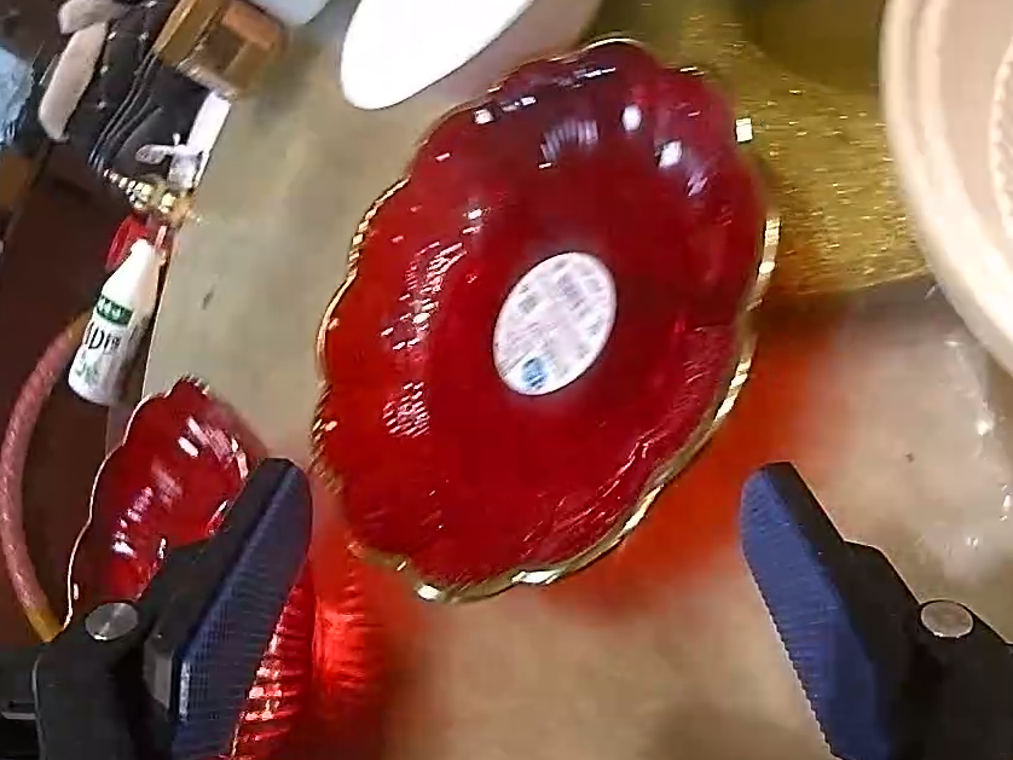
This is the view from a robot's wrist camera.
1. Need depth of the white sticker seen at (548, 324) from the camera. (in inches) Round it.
9
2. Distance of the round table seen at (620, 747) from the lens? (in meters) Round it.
0.18
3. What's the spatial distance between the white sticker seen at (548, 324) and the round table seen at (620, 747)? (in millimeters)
129
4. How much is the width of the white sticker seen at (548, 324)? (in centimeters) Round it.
5
